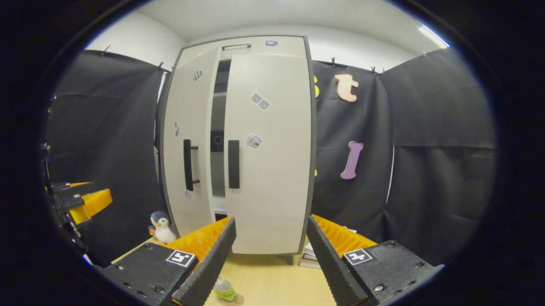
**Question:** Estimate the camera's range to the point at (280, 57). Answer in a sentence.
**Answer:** Judging by eye, the point at (280, 57) is 43.1 cm from the camera.

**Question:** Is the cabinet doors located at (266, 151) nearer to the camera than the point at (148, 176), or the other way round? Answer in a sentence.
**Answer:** Comparing how far the point at (148, 176) and the cabinet doors located at (266, 151) are from the camera, the nearer is the cabinet doors located at (266, 151).

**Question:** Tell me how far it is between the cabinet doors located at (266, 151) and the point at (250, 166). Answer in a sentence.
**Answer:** The point at (250, 166) lies at a distance from the cabinet doors located at (266, 151) of about 6.7 cm.

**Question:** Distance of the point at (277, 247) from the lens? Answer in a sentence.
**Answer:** The range from the camera to the point at (277, 247) is 46.6 cm.

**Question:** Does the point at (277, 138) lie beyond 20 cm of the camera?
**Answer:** yes

